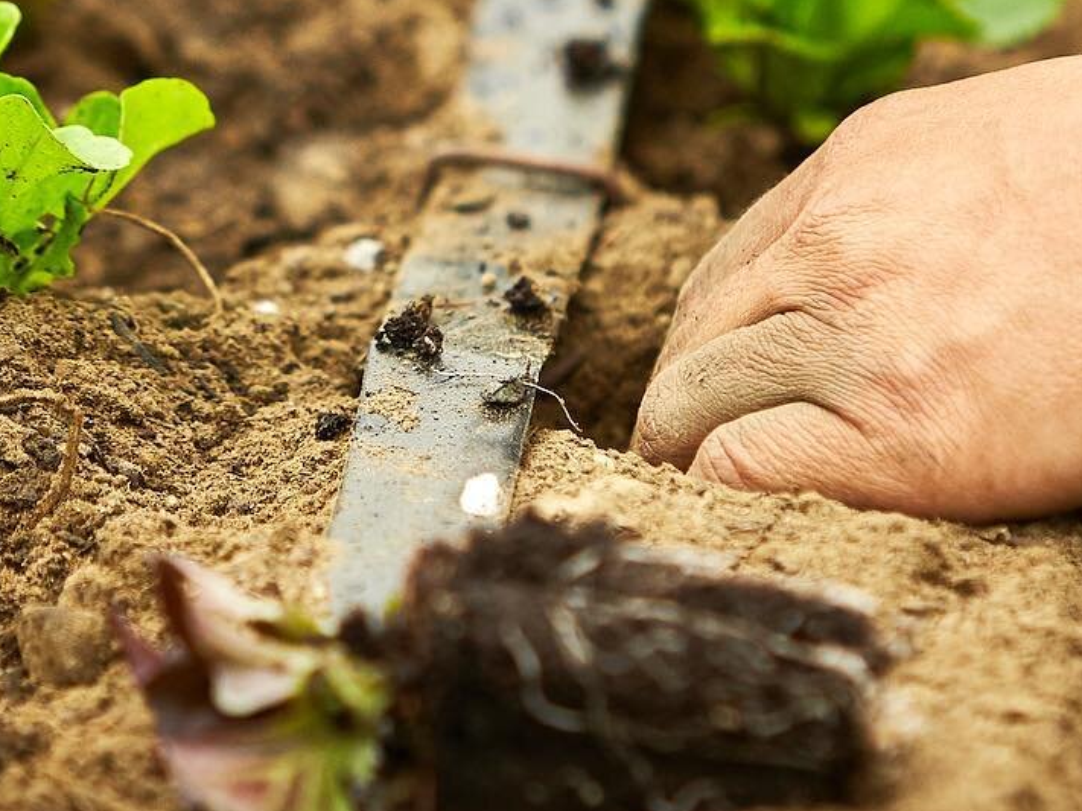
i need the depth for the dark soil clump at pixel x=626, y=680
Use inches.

21.4 inches, roughly.

